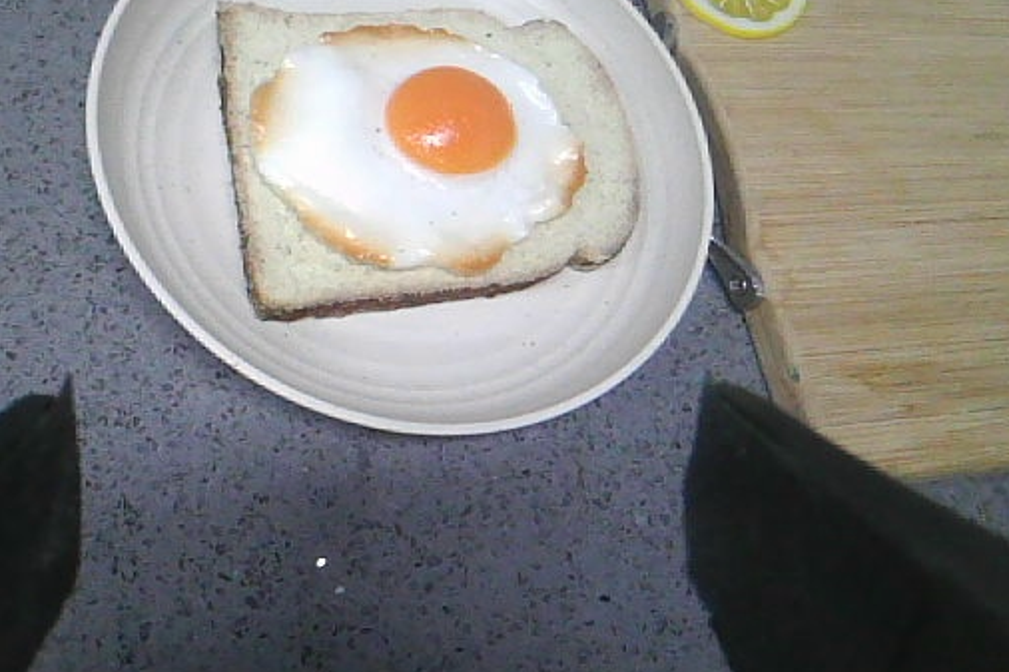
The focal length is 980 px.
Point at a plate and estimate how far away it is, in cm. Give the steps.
Position in the image: (509, 359)
Endpoints: (101, 39), (697, 277)
Apparent size = √((697 − 101)² + (277 − 39)²) = 642 px
Real size ≈ 19.6 cm
Depth = focal length × real size / apparent size = 980 × 19.6 / 642 = 29.9 cm
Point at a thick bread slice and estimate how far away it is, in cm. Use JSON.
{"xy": [296, 278], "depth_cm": 28.4}
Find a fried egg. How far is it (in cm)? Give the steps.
Position in the image: (415, 148)
Endpoints: (330, 35), (498, 258)
Apparent size = √((498 − 330)² + (258 − 35)²) = 279 px
Real size ≈ 9.0 cm
Depth = focal length × real size / apparent size = 980 × 9.0 / 279 = 31.6 cm
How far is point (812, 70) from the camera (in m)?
0.374
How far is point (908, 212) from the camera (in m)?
0.351
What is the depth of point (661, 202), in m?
0.329
